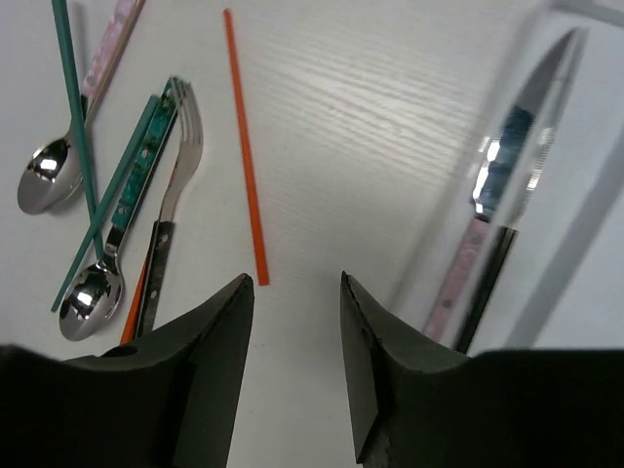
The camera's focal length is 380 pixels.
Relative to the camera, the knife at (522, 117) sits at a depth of 23.0 cm.
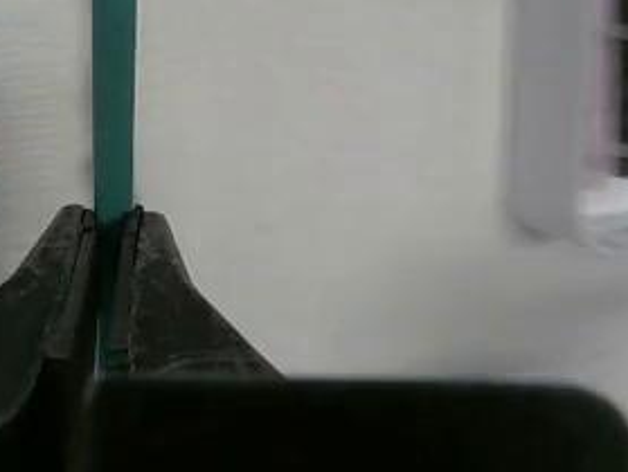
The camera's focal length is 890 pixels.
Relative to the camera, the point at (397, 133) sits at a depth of 31.6 cm.
